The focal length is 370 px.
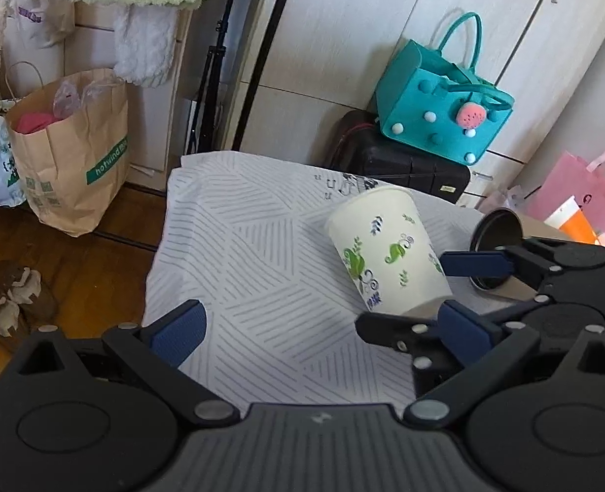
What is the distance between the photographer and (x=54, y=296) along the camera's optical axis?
717mm

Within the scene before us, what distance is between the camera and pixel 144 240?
926mm

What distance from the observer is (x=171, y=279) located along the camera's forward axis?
0.207 meters

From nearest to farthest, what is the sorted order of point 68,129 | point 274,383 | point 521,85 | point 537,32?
point 274,383
point 68,129
point 537,32
point 521,85

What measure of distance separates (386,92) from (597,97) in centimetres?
78.1

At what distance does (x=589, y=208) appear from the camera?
80.8 cm

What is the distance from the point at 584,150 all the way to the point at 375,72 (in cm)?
74.7

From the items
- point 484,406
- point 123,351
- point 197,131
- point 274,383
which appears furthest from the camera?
point 197,131

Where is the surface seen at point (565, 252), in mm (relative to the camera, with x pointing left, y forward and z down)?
(-163, 186, 7)

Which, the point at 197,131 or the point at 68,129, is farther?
the point at 197,131

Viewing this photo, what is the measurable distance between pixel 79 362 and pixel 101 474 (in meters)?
0.039

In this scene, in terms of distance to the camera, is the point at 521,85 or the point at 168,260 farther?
the point at 521,85

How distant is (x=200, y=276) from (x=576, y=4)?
47.57 inches

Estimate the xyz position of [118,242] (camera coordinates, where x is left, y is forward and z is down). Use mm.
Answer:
(485, 884, -3)

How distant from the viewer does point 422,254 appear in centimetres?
21.4

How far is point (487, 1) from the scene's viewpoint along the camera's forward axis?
69.2 cm

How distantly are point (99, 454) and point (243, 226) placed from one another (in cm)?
21.3

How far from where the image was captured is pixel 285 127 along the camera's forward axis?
94.0 cm

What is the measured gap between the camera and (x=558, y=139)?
1006mm

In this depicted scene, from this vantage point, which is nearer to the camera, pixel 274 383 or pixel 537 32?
pixel 274 383

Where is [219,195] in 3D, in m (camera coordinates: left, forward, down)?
(0.061, 0.264, -0.036)

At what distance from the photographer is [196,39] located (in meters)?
0.923

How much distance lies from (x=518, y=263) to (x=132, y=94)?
1043 mm
